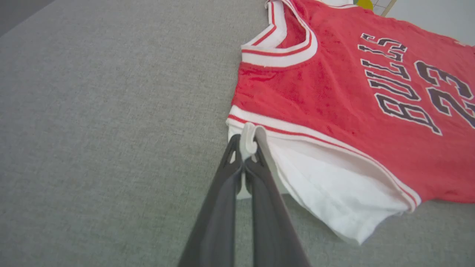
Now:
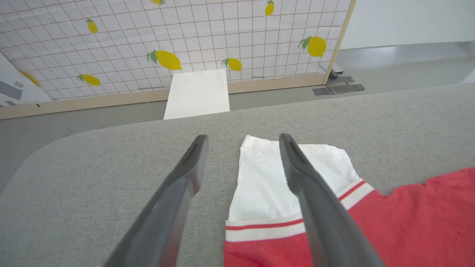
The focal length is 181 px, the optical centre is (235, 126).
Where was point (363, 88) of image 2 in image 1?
hidden
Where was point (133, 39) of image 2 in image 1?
out of view
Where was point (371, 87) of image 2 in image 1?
hidden
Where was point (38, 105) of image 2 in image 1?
out of view
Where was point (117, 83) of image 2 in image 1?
out of view
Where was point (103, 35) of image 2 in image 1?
out of view
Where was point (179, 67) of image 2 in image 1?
out of view
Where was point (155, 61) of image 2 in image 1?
out of view
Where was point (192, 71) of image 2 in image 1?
out of view
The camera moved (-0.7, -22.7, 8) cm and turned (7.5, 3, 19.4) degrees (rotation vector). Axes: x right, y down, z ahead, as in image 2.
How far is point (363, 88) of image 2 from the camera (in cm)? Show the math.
In image 1: hidden, so can't triangulate
Depth by eye ≈ 85.6 cm
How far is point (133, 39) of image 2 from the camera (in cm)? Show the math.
In image 1: out of view, so can't triangulate
Depth by eye ≈ 63.9 cm
